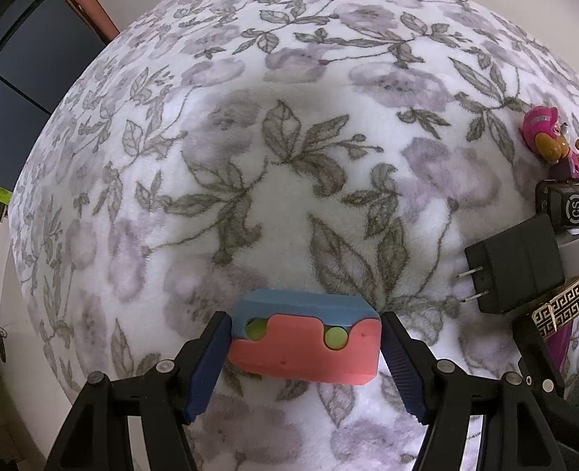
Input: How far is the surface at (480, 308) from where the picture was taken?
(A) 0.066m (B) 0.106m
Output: (B) 0.106m
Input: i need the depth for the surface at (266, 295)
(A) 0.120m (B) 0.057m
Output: (A) 0.120m
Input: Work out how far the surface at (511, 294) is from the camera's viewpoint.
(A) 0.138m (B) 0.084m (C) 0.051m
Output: (B) 0.084m
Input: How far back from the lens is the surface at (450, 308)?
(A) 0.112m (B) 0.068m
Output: (A) 0.112m
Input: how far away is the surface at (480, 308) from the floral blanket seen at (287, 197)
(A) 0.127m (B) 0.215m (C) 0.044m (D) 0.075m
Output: (A) 0.127m
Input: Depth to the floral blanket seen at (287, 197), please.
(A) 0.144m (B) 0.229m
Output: (A) 0.144m
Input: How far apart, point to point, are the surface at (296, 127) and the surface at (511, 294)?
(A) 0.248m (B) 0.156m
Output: (B) 0.156m
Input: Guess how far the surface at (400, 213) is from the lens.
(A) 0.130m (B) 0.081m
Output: (A) 0.130m
